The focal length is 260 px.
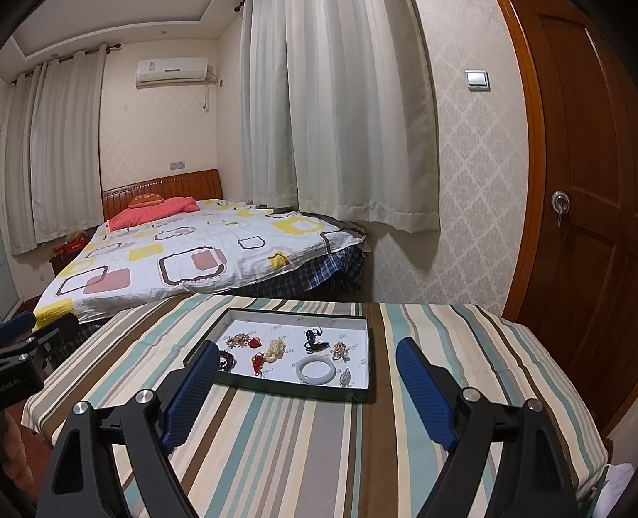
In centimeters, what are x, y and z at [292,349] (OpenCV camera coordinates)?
(-5.3, 18.2, 49.1)

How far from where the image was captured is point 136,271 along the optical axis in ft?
2.537

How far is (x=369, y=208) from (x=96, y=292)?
1153 millimetres

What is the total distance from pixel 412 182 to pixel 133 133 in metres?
2.796

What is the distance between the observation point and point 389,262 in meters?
1.174

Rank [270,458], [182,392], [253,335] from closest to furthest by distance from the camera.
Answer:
[182,392] < [270,458] < [253,335]

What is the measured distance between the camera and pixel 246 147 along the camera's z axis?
1792 millimetres

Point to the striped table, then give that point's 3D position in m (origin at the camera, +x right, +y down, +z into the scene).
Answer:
[298, 449], at (-0.025, 0.260, 0.277)

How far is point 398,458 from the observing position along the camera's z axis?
0.826 ft

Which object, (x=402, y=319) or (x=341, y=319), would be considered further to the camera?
(x=402, y=319)

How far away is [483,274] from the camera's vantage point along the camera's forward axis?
2.672 ft

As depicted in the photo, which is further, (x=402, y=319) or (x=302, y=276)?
(x=302, y=276)

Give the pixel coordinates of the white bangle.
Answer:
(317, 370)

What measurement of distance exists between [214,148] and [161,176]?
722 millimetres

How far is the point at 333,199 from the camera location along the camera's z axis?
1.197 metres

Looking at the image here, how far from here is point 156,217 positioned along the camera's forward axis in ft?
6.245

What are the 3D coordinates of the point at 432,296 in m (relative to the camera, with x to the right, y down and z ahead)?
(0.495, 0.154, 1.019)

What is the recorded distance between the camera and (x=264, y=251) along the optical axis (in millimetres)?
1028

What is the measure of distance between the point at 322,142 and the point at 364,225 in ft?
1.505
